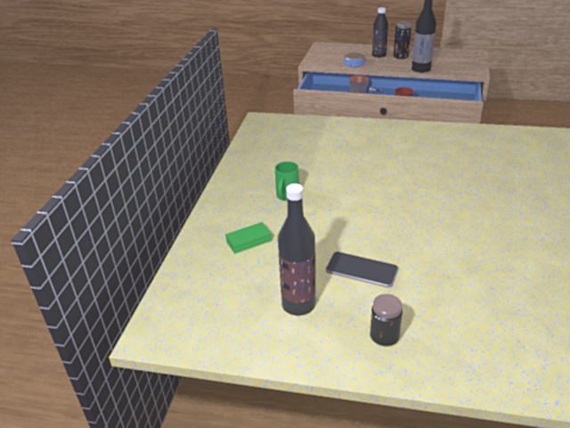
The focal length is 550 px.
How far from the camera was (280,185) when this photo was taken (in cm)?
147.2

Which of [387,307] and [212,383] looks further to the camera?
[212,383]

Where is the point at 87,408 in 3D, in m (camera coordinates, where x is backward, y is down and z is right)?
(-1.227, 0.432, -0.438)

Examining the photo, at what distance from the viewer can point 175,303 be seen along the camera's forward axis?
4.027 ft

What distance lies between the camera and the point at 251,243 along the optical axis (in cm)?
136.5

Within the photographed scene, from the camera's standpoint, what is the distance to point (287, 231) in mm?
1072

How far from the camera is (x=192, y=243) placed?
139.7 cm

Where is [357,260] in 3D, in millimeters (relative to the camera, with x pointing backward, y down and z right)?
(-1307, 111, 172)

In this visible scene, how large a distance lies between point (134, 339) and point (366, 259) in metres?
0.551

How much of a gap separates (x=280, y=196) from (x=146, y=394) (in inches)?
25.99

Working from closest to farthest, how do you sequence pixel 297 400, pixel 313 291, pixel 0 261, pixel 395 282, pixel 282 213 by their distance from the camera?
1. pixel 313 291
2. pixel 395 282
3. pixel 282 213
4. pixel 297 400
5. pixel 0 261

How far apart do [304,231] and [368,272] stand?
0.274 metres

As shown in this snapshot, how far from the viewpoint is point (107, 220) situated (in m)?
1.233

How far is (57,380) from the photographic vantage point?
181.3 centimetres

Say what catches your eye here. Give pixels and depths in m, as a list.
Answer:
- bottle (297, 258): 1.087 m
- jar (386, 319): 1.058 m
- phone (362, 269): 1.281 m
- mug (285, 177): 1.490 m

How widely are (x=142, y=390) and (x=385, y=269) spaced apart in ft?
2.435

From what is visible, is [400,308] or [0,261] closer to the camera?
[400,308]

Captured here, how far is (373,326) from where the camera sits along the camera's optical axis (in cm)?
108.8
